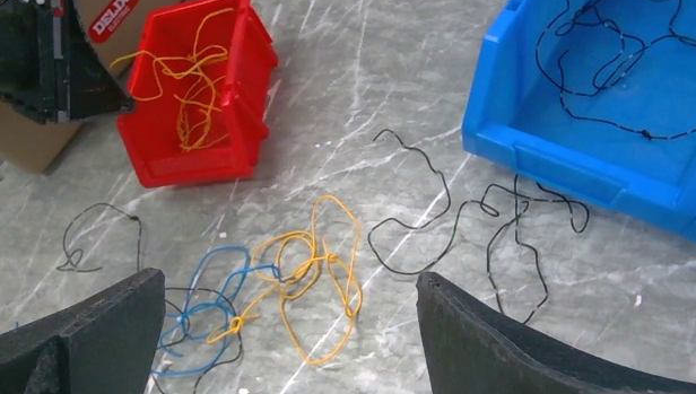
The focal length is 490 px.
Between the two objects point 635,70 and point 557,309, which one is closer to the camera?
point 557,309

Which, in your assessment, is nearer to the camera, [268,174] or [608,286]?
[608,286]

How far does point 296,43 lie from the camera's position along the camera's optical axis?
0.532 m

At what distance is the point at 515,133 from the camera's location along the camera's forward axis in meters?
0.355

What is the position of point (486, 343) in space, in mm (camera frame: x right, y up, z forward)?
(25, -27, 91)

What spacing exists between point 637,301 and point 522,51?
0.189 m

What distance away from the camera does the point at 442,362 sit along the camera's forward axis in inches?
4.68

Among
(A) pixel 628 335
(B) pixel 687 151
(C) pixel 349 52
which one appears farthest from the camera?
(C) pixel 349 52

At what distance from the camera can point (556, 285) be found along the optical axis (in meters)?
0.356

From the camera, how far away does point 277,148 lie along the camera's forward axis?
47.5 cm

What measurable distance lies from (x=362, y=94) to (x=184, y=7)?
19.7 cm

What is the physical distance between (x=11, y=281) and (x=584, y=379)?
584mm

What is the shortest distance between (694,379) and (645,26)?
276 millimetres

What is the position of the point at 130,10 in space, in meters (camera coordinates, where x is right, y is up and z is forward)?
(-0.250, 0.214, 0.550)

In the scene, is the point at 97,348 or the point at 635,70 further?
the point at 635,70

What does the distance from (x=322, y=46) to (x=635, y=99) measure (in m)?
0.288

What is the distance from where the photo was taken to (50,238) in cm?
50.5

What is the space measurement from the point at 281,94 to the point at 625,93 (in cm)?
30.3

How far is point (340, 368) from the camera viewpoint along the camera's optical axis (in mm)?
367

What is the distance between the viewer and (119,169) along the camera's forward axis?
52.2cm

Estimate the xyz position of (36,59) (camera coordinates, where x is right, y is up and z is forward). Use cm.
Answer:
(-21.8, 9.7, 32.8)

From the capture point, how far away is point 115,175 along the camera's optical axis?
52.0 centimetres

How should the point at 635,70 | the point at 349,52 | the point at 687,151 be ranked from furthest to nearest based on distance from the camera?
the point at 349,52 → the point at 635,70 → the point at 687,151
